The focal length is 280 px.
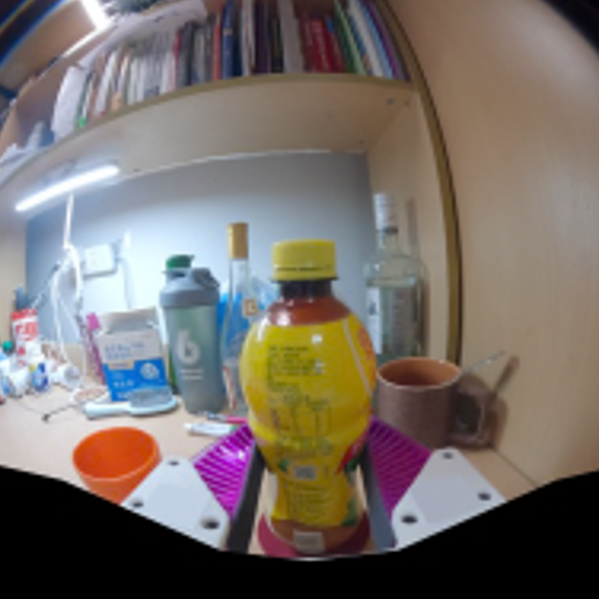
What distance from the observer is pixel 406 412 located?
249mm

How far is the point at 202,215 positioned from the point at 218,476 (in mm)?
663

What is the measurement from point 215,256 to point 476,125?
0.608 m

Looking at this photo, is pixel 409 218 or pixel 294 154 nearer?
pixel 409 218

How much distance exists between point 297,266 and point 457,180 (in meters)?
0.302

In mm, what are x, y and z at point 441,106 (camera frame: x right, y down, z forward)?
(185, -260, 265)

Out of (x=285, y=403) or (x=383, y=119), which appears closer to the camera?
(x=285, y=403)

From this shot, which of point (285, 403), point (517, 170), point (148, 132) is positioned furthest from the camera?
point (148, 132)

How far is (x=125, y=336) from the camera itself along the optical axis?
41.3 centimetres

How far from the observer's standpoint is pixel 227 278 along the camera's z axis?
669mm

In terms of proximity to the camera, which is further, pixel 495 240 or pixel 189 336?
pixel 189 336

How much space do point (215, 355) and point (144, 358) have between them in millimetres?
157

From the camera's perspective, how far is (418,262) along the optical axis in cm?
36.7

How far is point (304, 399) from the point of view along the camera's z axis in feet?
0.282

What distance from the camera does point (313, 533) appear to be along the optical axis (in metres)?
0.102

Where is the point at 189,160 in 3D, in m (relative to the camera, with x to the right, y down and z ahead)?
(-0.235, -0.294, 0.504)

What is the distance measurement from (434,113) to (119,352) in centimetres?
62.5

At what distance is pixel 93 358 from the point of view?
45.4cm

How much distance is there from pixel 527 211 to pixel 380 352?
0.262 meters

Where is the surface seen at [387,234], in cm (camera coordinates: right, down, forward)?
(12.4, -9.4, 37.6)

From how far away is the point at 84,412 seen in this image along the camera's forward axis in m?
0.346

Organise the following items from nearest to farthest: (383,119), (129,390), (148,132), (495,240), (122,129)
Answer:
(495,240), (122,129), (148,132), (383,119), (129,390)

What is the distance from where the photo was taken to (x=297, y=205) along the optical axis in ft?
2.159
